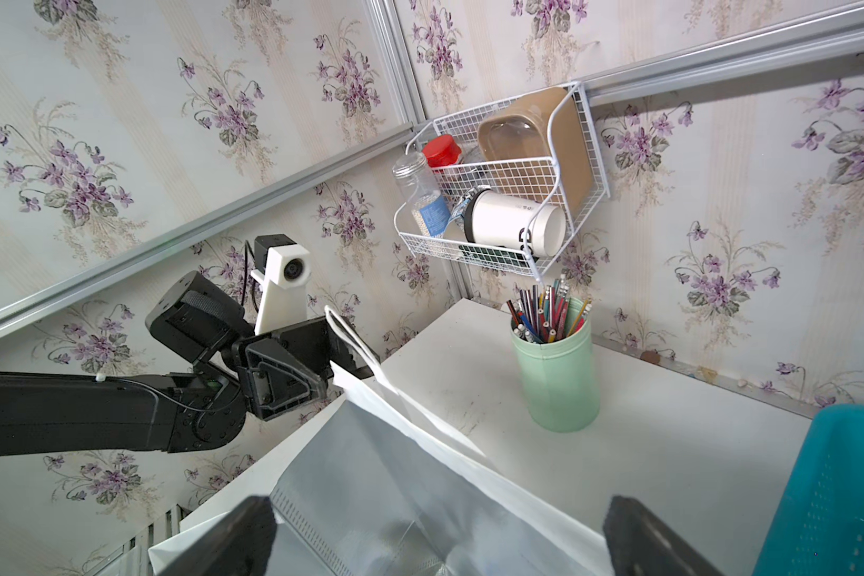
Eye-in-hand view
Is the pale green cup at (558, 369) located at the right of the gripper, in this picture? Yes or no?

yes

how far ahead along the gripper direction is the pale green cup at (558, 369)

31.5 cm from the fingertips.

